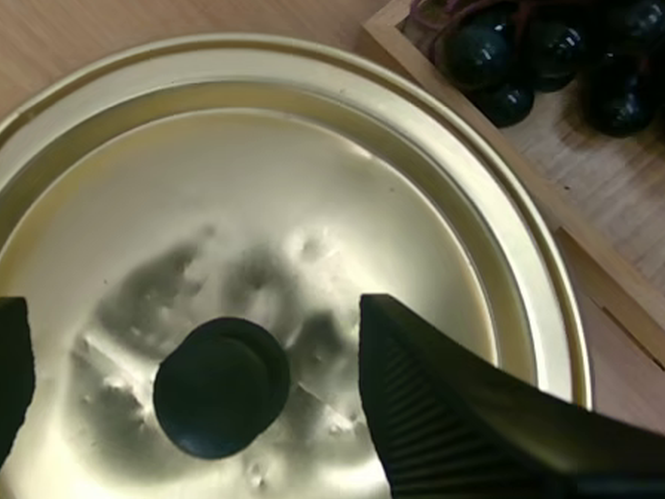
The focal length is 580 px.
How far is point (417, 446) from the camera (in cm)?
8.3
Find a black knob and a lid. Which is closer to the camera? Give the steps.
Black knob: at (223, 386), depth ≈ 11.3 cm
Lid: at (260, 195), depth ≈ 14.8 cm
Depths: 11.3 < 14.8
Answer: black knob
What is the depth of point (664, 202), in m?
0.20
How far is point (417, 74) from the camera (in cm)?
19.9
